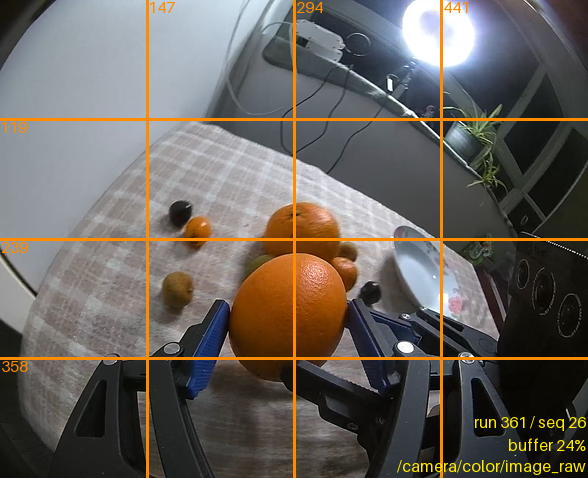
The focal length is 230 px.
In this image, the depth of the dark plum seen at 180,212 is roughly 19.0 centimeters.
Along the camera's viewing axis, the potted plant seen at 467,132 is 54.0 centimeters out.
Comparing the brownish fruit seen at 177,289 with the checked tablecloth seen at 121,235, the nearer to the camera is the brownish fruit.
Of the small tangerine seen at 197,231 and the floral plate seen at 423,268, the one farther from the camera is the floral plate.
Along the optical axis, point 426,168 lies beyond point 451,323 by 48.9 centimeters.
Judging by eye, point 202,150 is 28.2 centimeters from the camera.
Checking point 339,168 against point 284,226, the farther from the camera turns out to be point 339,168.
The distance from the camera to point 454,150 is 59.0 centimeters.
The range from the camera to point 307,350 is 9.8 centimeters.
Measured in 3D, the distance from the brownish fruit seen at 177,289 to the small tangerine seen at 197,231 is 6.1 centimeters.
